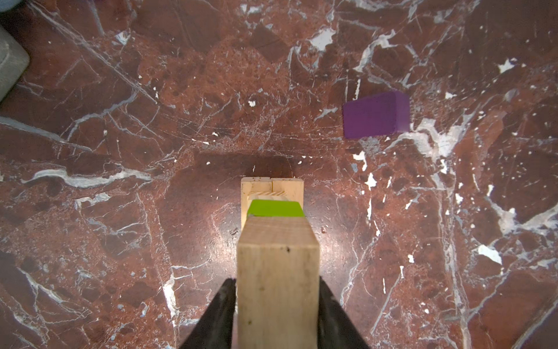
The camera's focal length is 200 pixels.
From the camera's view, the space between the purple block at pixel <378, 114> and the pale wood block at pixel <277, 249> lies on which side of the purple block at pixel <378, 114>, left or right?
Left
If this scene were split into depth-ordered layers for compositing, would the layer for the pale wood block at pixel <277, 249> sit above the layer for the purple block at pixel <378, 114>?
Yes
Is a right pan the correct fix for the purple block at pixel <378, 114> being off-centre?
Yes
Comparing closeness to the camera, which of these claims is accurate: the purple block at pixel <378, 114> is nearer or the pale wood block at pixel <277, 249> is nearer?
The pale wood block is nearer
